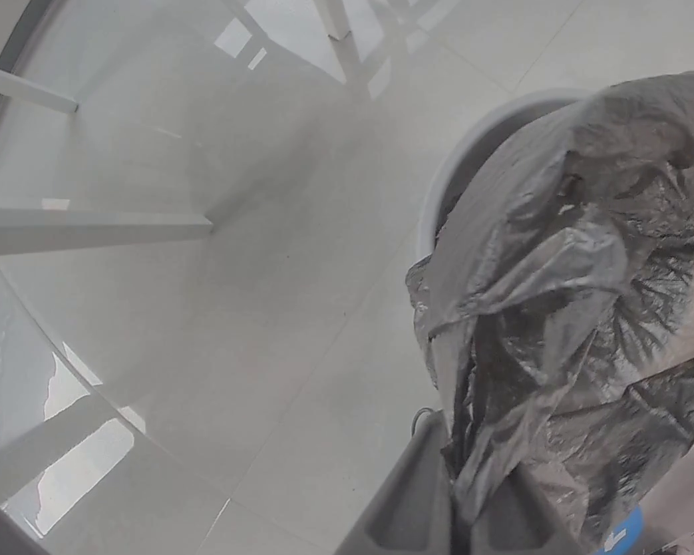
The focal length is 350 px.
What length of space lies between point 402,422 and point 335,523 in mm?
244

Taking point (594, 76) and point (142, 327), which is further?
point (142, 327)

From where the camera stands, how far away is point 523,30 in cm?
36.7

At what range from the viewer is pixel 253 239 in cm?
48.1

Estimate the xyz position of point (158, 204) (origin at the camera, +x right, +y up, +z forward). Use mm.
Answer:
(-287, 100, 501)

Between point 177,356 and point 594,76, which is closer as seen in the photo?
point 594,76

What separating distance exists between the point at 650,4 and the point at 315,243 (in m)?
0.675

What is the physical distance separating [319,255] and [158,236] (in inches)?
7.79

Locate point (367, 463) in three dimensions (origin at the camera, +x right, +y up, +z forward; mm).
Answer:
(19, -287, 511)

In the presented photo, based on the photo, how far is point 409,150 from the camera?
42.7 centimetres

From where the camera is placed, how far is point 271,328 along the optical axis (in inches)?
19.57

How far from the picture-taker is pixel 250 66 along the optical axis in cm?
44.6

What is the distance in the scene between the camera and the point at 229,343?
1.683 ft

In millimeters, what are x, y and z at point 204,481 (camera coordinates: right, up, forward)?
(-266, -355, 573)

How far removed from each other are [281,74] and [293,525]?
2.358 ft

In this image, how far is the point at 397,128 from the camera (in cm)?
42.5

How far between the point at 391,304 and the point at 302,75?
33.6 cm

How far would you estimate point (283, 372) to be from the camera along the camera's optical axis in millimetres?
506

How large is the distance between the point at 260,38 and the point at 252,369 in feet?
1.549

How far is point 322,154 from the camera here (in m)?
0.447
